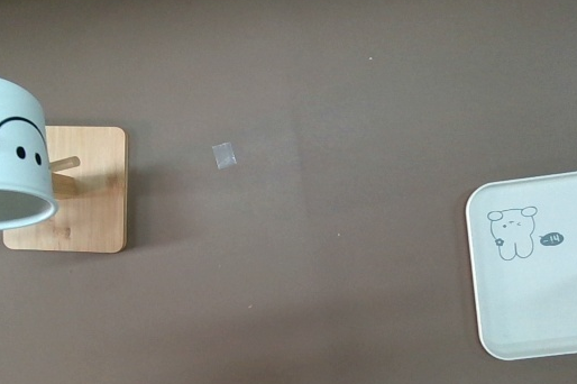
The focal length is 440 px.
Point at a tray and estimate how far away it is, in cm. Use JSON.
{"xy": [536, 228], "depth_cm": 52.8}
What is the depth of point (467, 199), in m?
0.53
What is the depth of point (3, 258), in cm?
57.1
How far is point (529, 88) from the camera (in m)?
0.52
